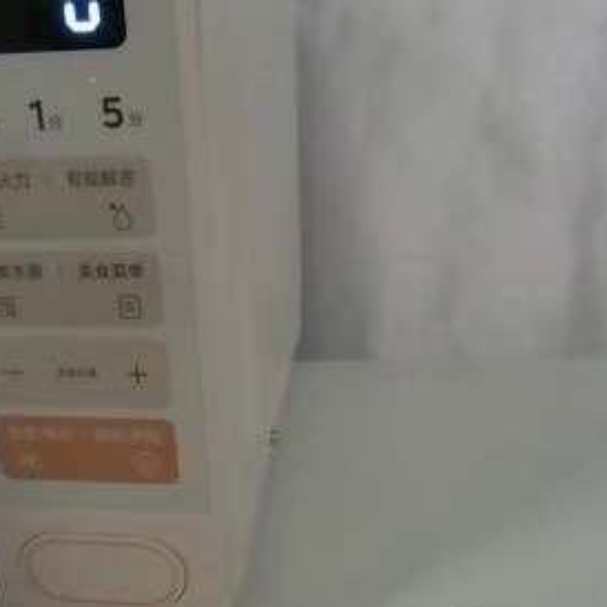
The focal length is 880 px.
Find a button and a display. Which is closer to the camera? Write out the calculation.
Button: pixel (100, 574), depth ≈ 28.9 cm
Display: pixel (27, 3), depth ≈ 21.8 cm
Compare the depths: 21.8 < 28.9
Answer: display
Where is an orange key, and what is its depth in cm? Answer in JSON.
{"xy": [87, 455], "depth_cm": 27.0}
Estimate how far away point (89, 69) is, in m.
0.223
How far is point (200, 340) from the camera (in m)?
0.250
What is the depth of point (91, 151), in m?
0.231
